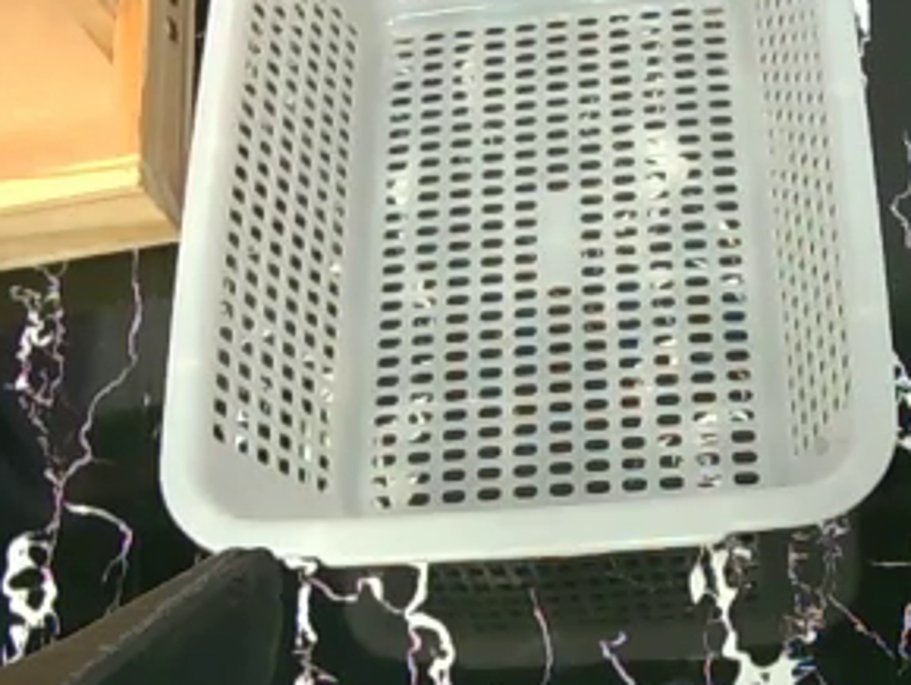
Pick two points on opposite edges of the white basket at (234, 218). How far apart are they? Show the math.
Physical size ≈ 26.6 cm
Edge pixels: (185, 200), (868, 142)
Size in pixels = √((868 - 185)² + (200 - 142)²) = 685 px
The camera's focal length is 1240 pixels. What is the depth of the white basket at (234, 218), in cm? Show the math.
Distance = focal length × physical size / size in pixels = 1240 × 26.6 / 685 = 48.2 cm
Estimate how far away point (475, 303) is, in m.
0.57
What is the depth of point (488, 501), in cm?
53.2
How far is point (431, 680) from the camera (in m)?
0.52
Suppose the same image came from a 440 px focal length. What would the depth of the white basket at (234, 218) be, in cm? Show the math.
Distance = focal length × physical size / size in pixels = 440 × 26.6 / 685 = 17.1 cm
